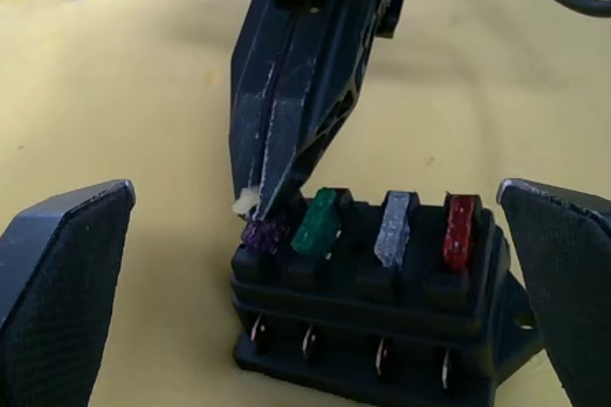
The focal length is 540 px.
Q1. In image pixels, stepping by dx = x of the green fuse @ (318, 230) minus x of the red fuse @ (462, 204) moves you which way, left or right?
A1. left

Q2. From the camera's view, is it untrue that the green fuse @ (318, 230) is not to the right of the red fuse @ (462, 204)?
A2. no

